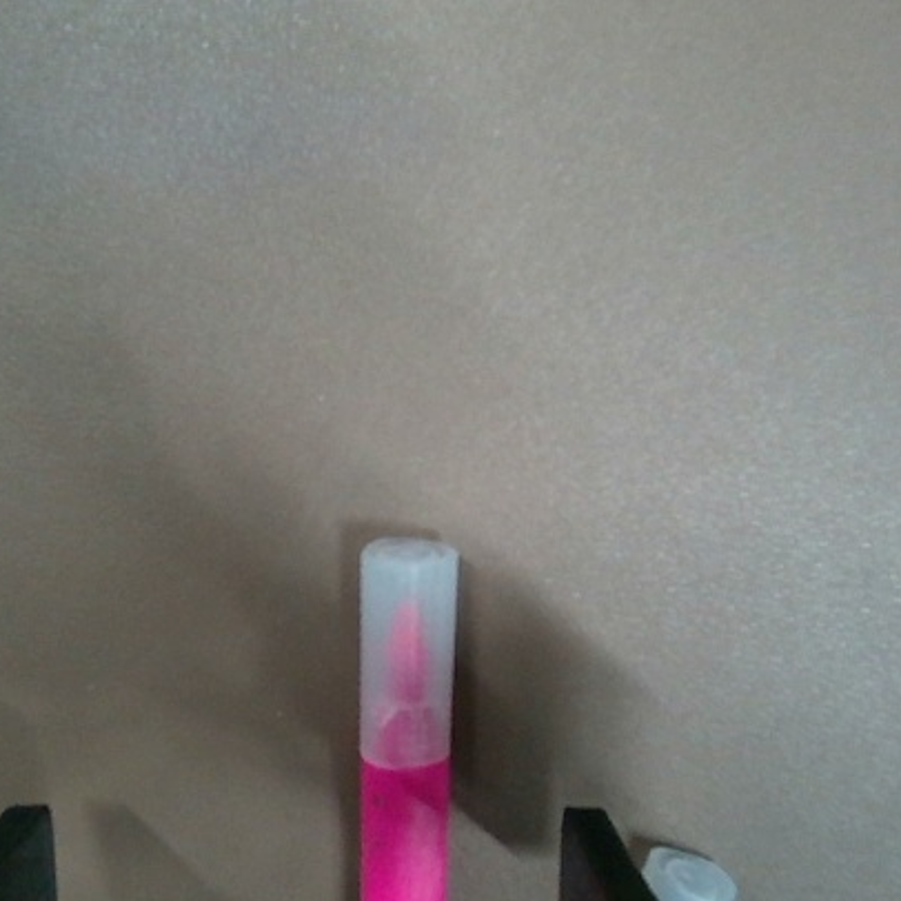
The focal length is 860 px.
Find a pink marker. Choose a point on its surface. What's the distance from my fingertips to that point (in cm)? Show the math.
Where the fingertips would meet: pixel (309, 862), depth ~ 16.4 cm
Pink marker: pixel (409, 573), depth ~ 13.6 cm
Forward = object depth - fingertip depth = 13.6 - 16.4 = -2.8 cm
Right of the fingertips ~ 1.8 cm
Down from the fingertips ~ -5.7 cm
Total distance = sqrt(forward**2 + right**2 + down**2) = sqrt((-2.8)**2 + 1.8**2 + (-5.7)**2) = 6.6 cm
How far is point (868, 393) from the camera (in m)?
0.133
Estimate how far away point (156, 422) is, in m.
0.143
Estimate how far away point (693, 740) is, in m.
0.150
